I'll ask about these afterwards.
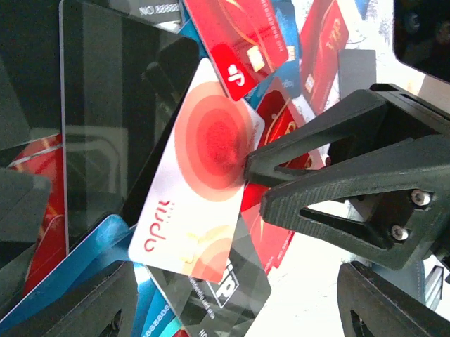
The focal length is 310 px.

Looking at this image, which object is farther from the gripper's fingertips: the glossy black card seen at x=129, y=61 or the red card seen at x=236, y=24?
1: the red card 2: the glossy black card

1

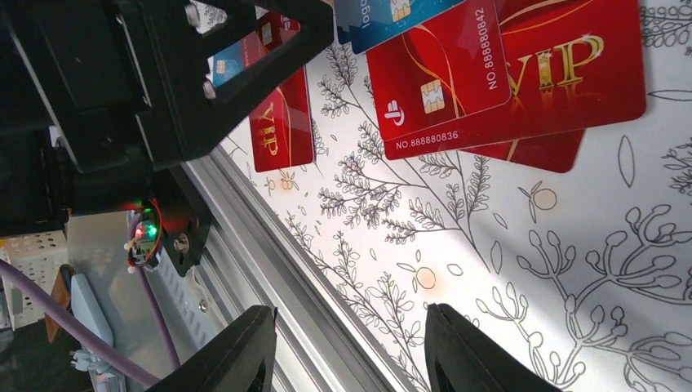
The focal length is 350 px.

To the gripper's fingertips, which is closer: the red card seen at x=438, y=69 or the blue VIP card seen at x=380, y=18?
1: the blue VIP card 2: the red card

2

